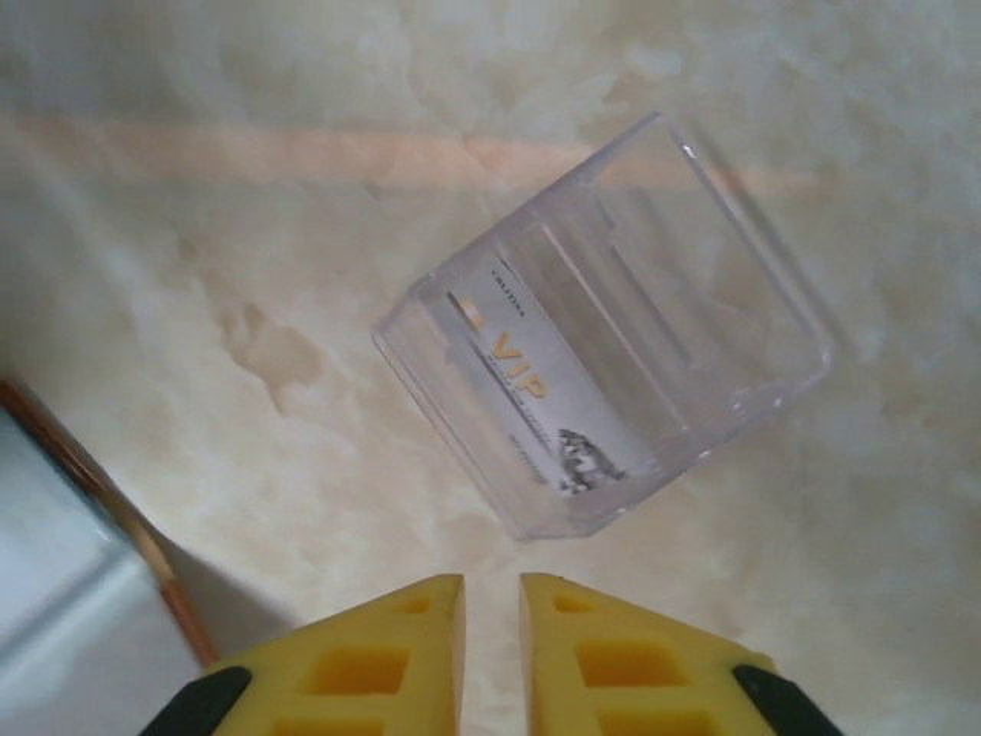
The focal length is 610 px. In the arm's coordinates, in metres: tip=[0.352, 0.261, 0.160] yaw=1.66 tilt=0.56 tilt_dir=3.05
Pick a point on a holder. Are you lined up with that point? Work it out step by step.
Holder: pixel (69, 568)
Where the gripper would land: (448, 499)
Offset right in the picture ≈ -0.138 m
Offset up in the picture ≈ -0.023 m
Picture right, in the arm's axes = (cos(yaw), sin(yaw)) = (cos(1.66), sin(1.66)) = (-0.089, 0.996)
Picture up, in the arm's axes = (-sin(yaw), cos(yaw)) = (-0.996, -0.089)
Move = offset right × picture right + offset up × picture up = -0.138 × (-0.089, 0.996) + (-0.023) × (-0.996, -0.089) = (0.035, -0.135) m
Target = tip + move = (0.352, 0.261) + (0.035, -0.135) = (0.387, 0.126) m
Length of the move = √(0.035² + (-0.135)²) = 0.139 m
Lined up (within 0.02 m)? 0.139 ≥ 0.02, so no
